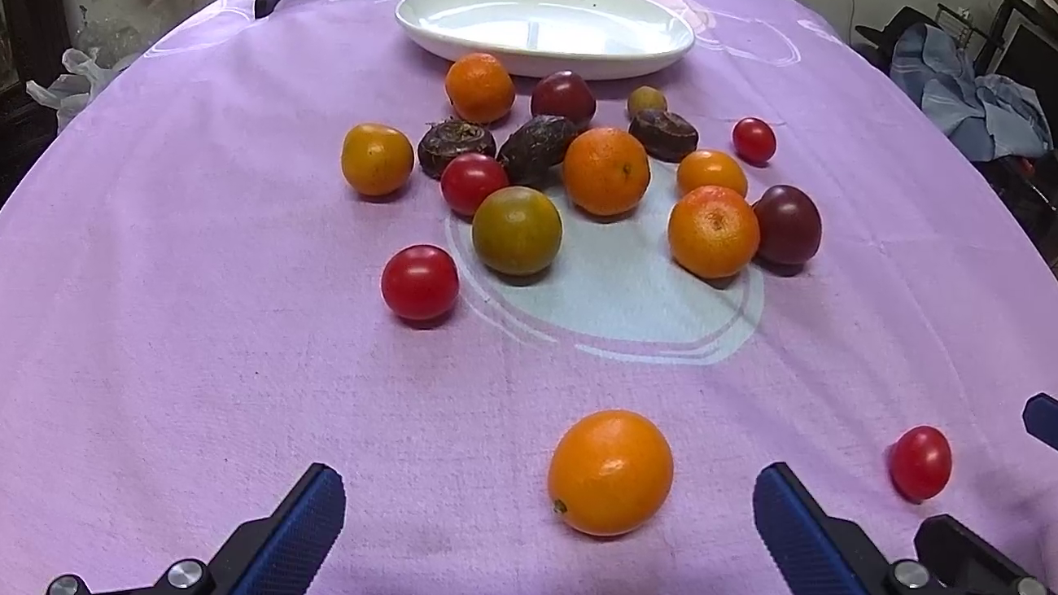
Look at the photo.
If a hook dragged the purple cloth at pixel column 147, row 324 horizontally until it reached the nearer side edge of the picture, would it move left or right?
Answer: left
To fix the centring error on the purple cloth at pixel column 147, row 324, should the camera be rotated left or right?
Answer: left
